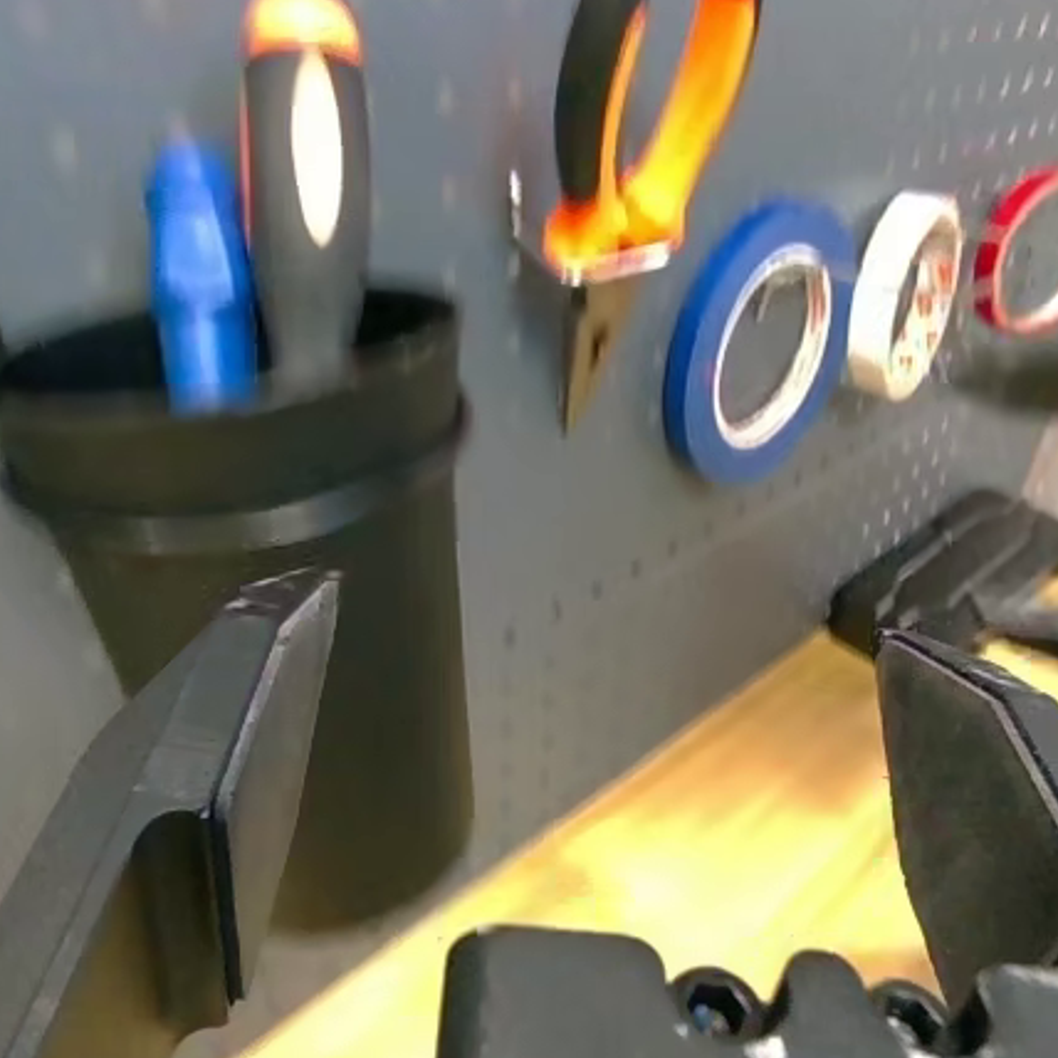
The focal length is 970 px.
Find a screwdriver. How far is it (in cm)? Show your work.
Position in the image: (305, 110)
Endpoints: (245, 190), (368, 186)
Size in pixels = sqrt((368 - 245)^2 + (190 - 186)^2) = 123 px
Actual size: about 2.5 cm
Depth = focal length * actual size / size in pixels = 970 * 2.5 / 123 = 19.7 cm
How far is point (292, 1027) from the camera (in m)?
0.393
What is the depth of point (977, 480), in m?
0.628
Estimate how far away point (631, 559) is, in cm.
38.6
